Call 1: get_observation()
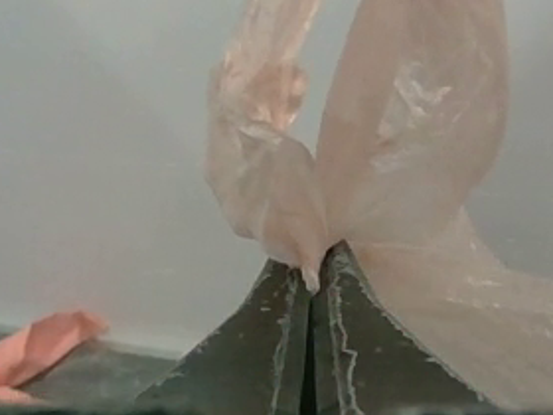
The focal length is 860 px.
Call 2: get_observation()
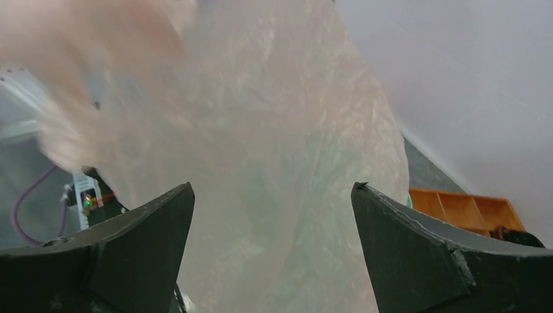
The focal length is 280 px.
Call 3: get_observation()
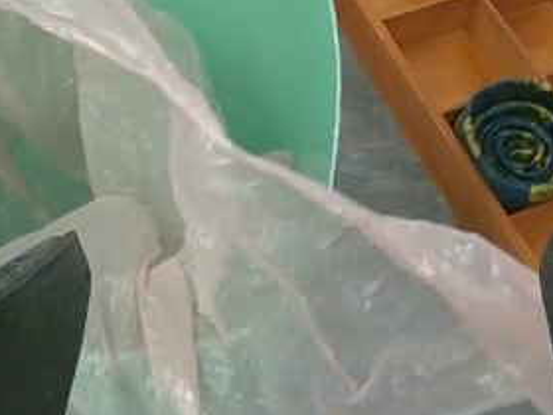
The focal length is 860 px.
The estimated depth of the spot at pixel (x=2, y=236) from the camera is forty-three centimetres.
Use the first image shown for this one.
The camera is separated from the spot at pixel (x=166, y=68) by eighty-four centimetres.
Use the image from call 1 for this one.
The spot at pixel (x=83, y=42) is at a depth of eighty-six centimetres.
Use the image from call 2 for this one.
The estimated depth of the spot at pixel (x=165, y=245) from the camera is eleven centimetres.
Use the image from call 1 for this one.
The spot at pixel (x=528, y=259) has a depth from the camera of eighty-two centimetres.
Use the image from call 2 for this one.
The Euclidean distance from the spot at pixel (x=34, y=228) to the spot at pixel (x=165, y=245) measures sixty-two centimetres.
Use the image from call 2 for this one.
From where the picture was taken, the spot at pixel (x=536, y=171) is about fifty-nine centimetres away.
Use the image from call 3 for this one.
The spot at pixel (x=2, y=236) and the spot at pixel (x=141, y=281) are twenty centimetres apart.
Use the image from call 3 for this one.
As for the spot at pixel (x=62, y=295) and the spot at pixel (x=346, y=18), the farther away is the spot at pixel (x=346, y=18).
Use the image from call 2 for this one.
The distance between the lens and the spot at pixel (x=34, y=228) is fifty-five centimetres.
